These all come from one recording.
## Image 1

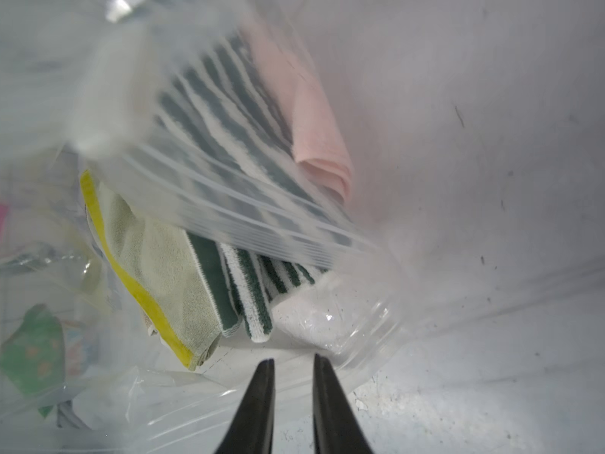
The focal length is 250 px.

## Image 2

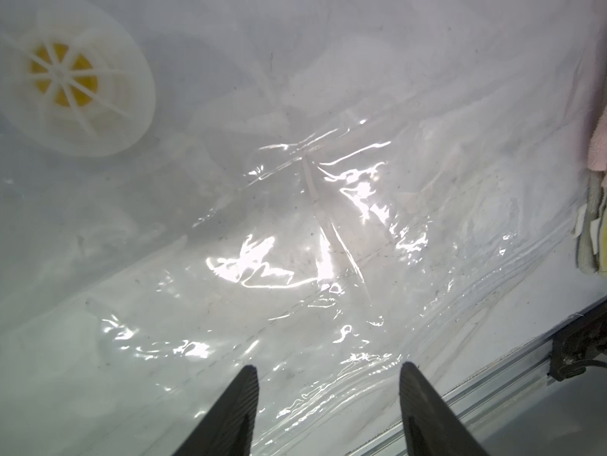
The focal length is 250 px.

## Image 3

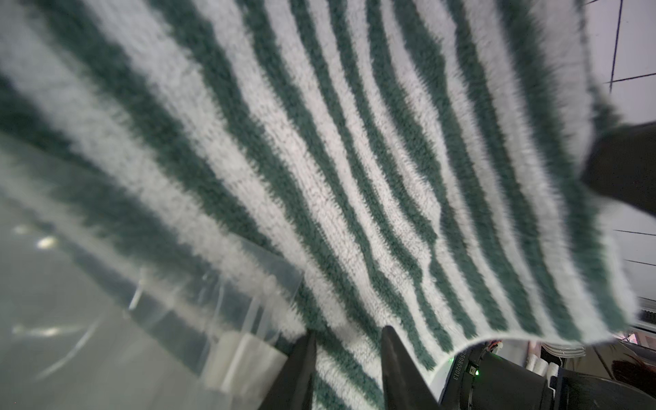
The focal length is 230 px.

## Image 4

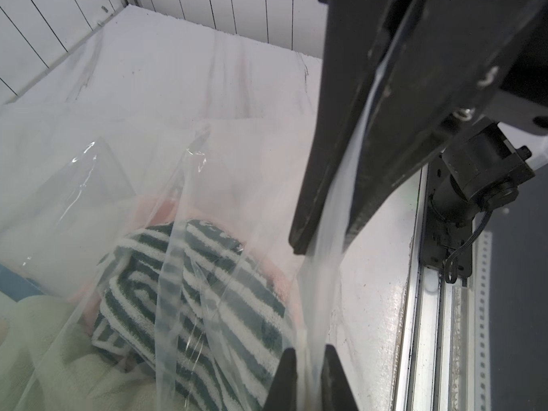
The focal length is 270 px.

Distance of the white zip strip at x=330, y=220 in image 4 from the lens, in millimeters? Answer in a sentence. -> It's roughly 75 millimeters from the lens.
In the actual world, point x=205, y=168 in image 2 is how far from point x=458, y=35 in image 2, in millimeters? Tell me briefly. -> Straight line: 162 millimeters.
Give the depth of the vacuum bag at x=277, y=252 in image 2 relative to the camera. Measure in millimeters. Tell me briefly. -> 154 millimeters, roughly.
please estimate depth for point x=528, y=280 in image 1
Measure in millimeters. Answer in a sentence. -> I'd say 146 millimeters.
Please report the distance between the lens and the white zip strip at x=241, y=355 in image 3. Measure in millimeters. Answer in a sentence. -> The camera is 77 millimeters from the white zip strip at x=241, y=355 in image 3.
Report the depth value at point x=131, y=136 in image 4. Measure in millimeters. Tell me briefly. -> 448 millimeters or so.
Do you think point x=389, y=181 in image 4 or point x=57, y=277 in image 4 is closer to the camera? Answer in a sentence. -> Pretty sure it's point x=389, y=181 in image 4.
